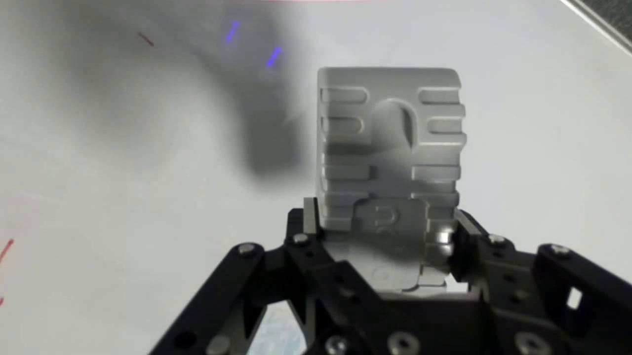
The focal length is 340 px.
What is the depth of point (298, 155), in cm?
31.9
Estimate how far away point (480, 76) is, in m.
0.411
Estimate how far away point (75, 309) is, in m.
0.247
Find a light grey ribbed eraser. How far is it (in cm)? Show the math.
Position in the image: (391, 110)
Opposite edges: (317, 177), (458, 179)
Span in pixels = √((458 - 317)² + (179 - 177)²) = 141 px
Actual span ≈ 5.7 cm
Depth = focal length × actual span / span in pixels = 340 × 5.7 / 141 = 13.7 cm
